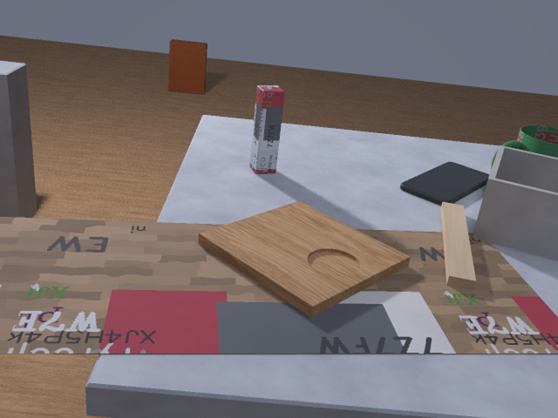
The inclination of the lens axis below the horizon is 25°.
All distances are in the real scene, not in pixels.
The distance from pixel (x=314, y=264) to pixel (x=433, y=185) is 27.9 centimeters.
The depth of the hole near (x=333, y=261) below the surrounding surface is 0.4 centimeters.
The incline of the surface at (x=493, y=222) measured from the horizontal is 90°.
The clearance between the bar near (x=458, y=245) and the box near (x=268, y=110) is 20.7 centimeters.
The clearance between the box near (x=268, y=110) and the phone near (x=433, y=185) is 15.8 centimeters.
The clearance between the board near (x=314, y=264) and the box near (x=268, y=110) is 10.3 centimeters.
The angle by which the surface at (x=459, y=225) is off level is 0°.
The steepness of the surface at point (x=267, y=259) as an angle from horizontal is 0°.
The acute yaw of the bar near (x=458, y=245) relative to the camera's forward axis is 9°.
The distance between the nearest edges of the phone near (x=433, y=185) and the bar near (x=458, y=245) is 1.1 centimeters.
